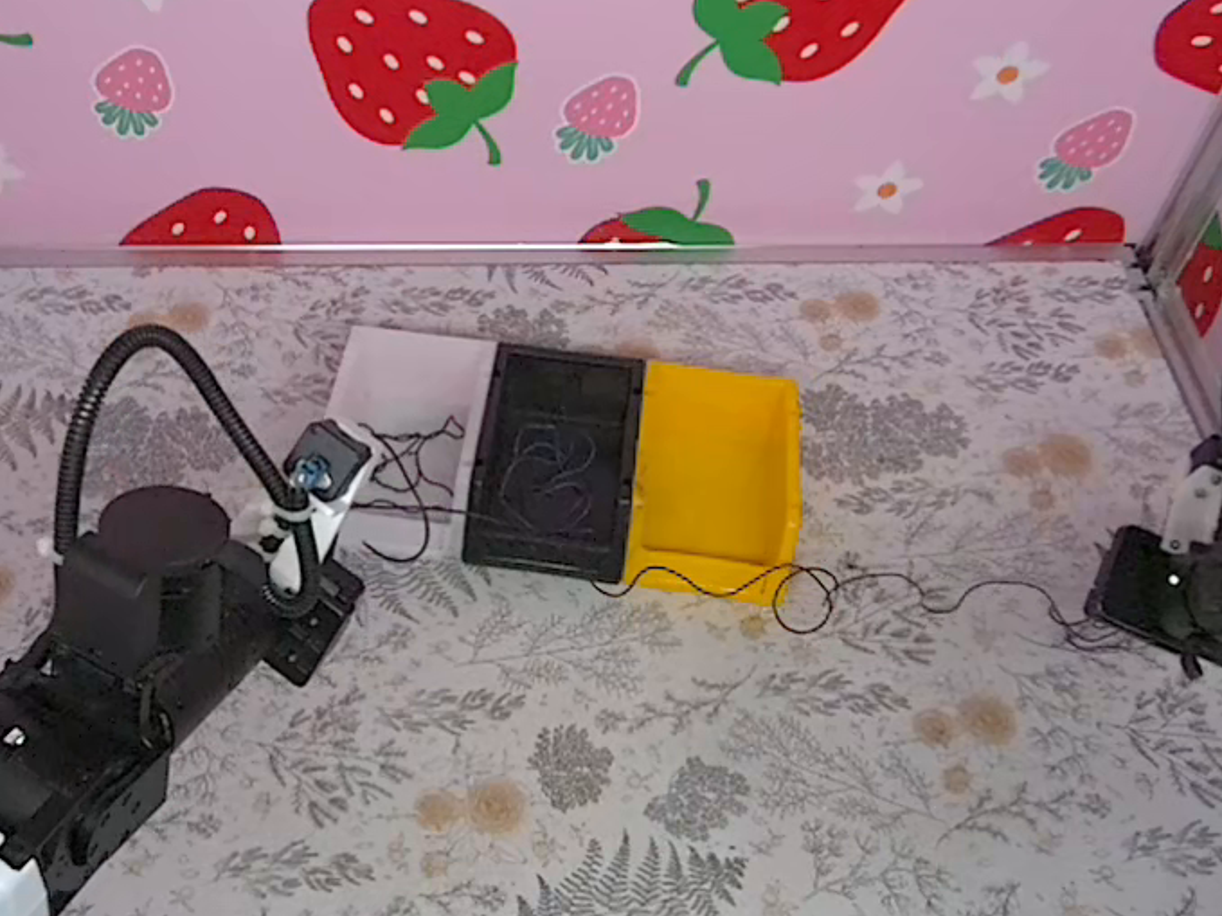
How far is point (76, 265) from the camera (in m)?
1.233
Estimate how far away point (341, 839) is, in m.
0.893
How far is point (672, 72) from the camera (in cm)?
112.8
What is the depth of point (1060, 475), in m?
1.081
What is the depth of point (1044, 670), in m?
0.967
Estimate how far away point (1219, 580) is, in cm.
72.8
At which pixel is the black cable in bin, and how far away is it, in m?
(537, 484), 1.063 m
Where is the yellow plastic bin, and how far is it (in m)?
(718, 513), 1.044 m
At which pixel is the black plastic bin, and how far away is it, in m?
(558, 434), 1.067 m
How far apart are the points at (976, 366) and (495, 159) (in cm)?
46.6
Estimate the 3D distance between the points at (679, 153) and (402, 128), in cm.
25.1
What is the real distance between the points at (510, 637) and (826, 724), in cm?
23.7
